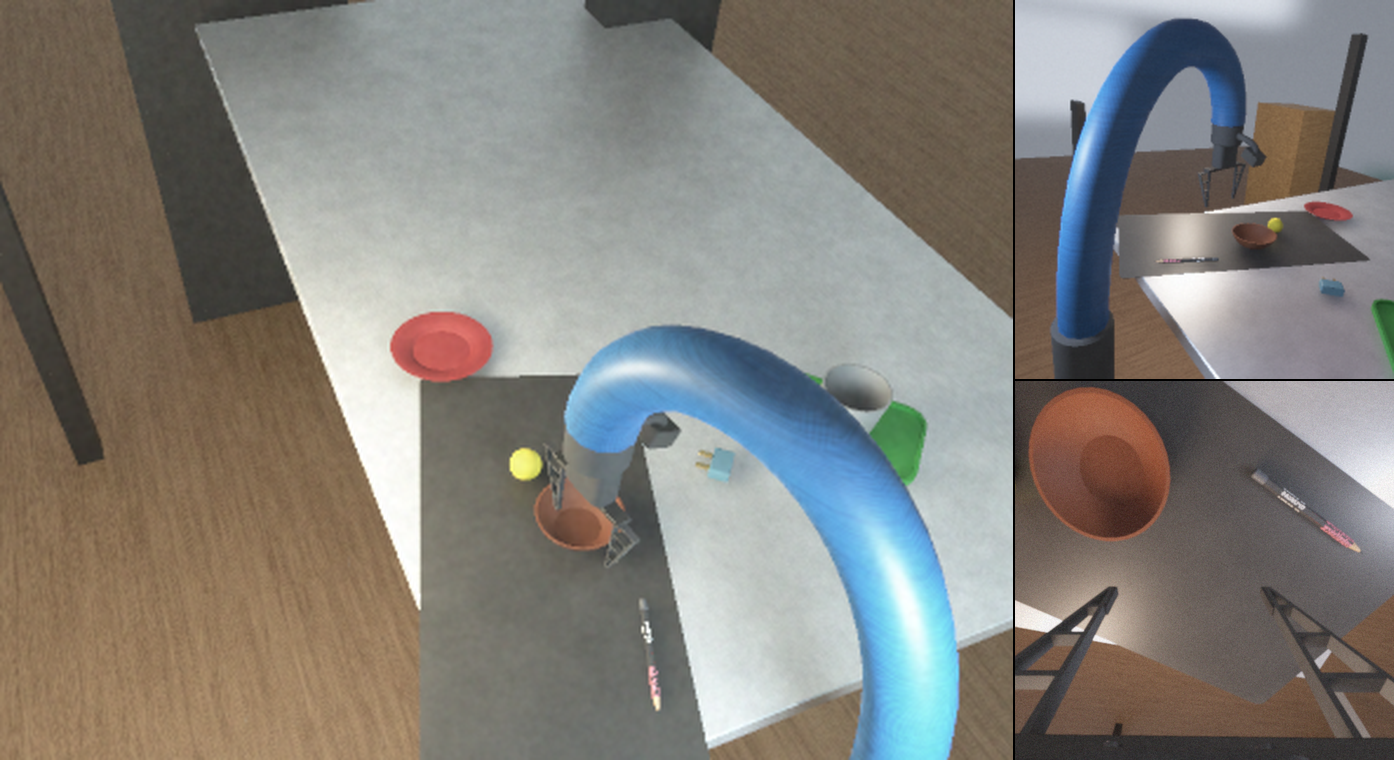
The surface at (1138, 647) and the bowl @ (1098, 464): which is further from the camera? surface at (1138, 647)
The surface at (1146, 710) is how far from the bowl @ (1098, 464), in cm? Leave out the unit. 211.1
Pick the farther one: the surface at (1146, 710) or the pencil @ (1303, 509). surface at (1146, 710)
Which has more distance from the camera: the surface at (1084, 593) or the surface at (1097, 521)? surface at (1084, 593)
Is the surface at (1347, 564) less than 20 cm from the camera? Reply YES or NO. NO
How much is the distance from the surface at (1138, 647) to the pencil @ (1303, 509), in cm? Leave out the unit. 25.0
Checking: how far is the surface at (1084, 593) from the surface at (1149, 715), in cm? Leave out the unit. 203.8
